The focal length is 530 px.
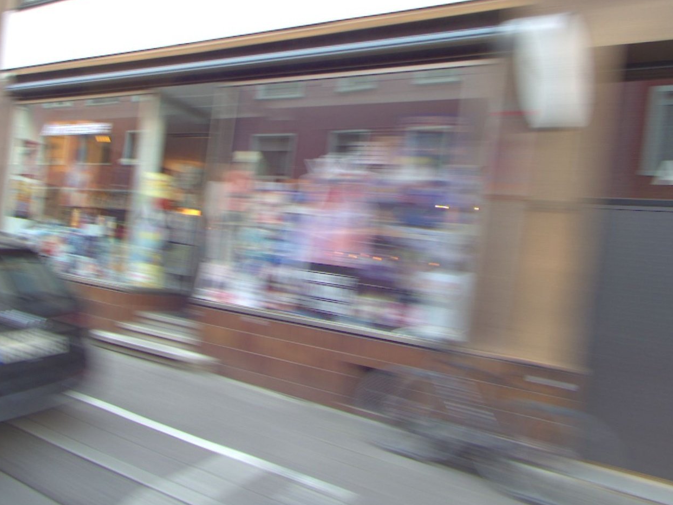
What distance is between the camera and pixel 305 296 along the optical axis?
18.6 feet

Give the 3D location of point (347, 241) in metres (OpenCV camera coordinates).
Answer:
(0.11, -0.10, 5.64)

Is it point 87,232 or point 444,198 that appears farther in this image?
point 87,232

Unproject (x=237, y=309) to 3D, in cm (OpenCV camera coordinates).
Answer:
(-112, 62, 593)

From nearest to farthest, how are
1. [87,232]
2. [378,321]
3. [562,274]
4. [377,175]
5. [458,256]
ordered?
[562,274], [378,321], [458,256], [377,175], [87,232]

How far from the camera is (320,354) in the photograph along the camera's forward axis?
5479mm

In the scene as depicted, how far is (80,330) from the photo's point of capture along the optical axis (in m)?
3.68

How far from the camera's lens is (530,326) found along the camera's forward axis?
481 centimetres

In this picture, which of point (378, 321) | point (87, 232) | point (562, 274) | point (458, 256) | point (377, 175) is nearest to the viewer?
point (562, 274)

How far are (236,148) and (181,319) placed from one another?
2516mm

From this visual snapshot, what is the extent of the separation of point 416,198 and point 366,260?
88 centimetres

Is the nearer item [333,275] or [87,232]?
[333,275]

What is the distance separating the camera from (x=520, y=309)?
15.9ft

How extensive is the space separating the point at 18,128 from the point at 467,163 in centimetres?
700

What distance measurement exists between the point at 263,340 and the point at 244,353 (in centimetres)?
29

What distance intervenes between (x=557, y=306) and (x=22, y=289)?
4.22 meters

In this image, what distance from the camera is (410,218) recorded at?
5925 mm

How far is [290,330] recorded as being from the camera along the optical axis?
5666 mm

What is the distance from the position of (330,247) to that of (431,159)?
1413 mm

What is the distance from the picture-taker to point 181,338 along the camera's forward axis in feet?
20.7

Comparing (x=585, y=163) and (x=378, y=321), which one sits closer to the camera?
(x=585, y=163)

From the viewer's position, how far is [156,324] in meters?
6.87

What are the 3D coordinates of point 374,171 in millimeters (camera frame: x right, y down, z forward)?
(412, -868, 6120)
